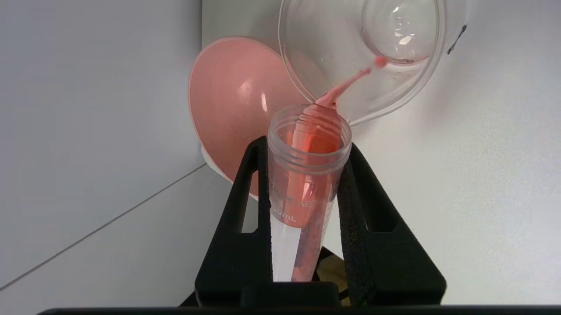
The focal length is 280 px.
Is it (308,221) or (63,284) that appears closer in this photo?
(308,221)

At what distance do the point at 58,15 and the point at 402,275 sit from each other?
0.908ft

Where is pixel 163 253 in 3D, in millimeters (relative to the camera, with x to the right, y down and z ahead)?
(-200, 174, 495)

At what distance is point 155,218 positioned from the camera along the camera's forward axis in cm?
42.8

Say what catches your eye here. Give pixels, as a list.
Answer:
- clear beaker (307, 53)

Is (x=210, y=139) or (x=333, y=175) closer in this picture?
(x=333, y=175)

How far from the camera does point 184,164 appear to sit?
0.425 m

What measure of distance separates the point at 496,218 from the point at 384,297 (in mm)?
239

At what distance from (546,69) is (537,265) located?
0.163 metres

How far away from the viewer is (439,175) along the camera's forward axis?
0.250 m

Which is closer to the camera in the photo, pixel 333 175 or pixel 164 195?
pixel 333 175

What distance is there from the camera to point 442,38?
203mm

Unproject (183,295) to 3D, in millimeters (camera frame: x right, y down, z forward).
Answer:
(-219, 327, 652)

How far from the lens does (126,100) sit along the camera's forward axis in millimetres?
293

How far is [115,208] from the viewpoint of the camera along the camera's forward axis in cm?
35.2

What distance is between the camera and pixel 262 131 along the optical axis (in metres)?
0.320

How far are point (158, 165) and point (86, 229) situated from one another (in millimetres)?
109

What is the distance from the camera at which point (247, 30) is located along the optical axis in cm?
29.4
